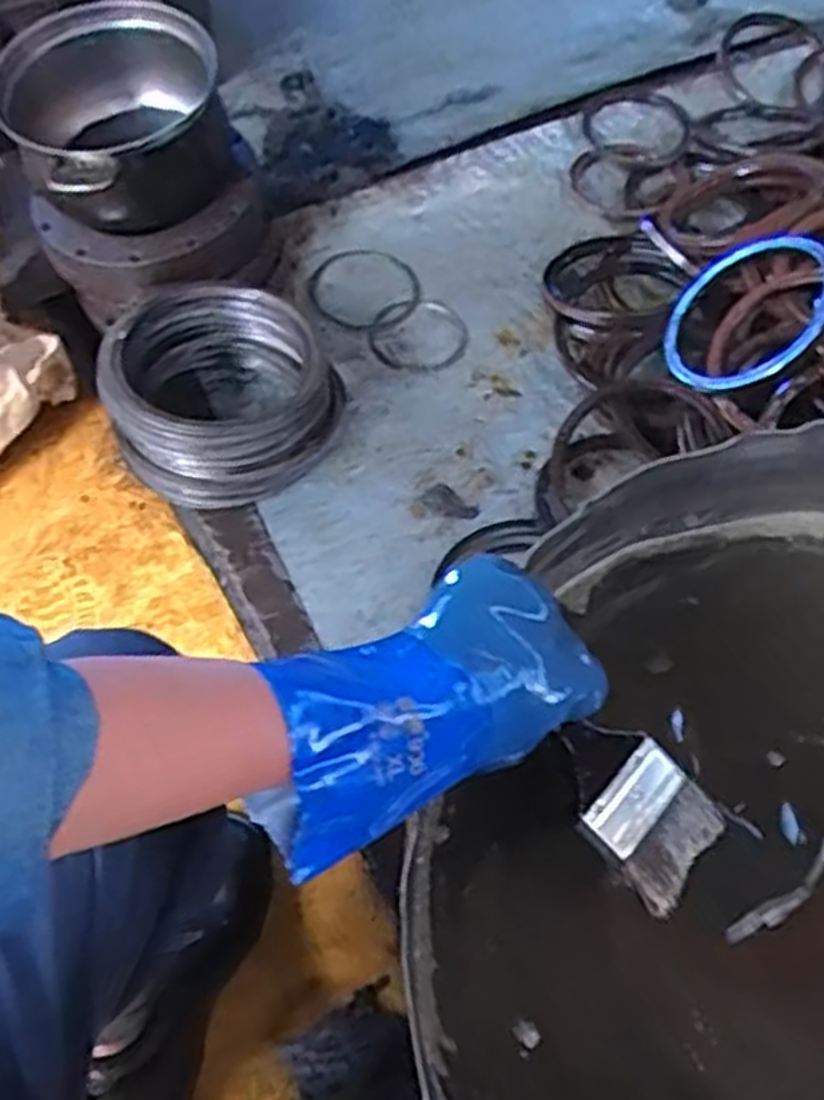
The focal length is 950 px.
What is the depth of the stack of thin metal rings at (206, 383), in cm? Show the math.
Edge pixels: (97, 393), (345, 393)
Actual span ~ 28.6 cm
Apparent span = 345 - 97 = 248 px
Distance from the camera = focal length * actual span / apparent span = 950 * 28.6 / 248 = 109.6 cm
